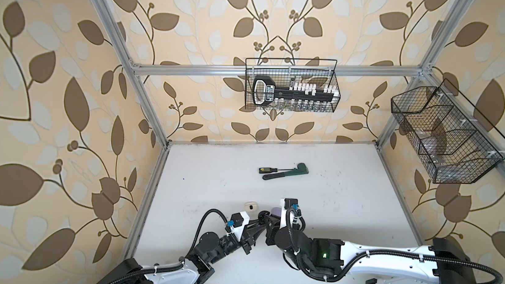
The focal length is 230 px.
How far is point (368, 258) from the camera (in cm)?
48.7
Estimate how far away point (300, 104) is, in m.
0.889
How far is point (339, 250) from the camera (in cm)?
52.6
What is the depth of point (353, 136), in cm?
122.9
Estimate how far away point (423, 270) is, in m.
0.428
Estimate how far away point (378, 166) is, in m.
1.128
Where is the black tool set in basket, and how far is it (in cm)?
(301, 94), 83.8 cm
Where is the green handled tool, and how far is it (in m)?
(301, 169), 1.104 m
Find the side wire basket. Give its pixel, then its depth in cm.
(429, 116), 86.7 cm
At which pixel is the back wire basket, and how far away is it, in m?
(307, 90), 0.826 m
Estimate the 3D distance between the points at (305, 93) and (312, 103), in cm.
6.8
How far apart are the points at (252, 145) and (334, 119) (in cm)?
44.1
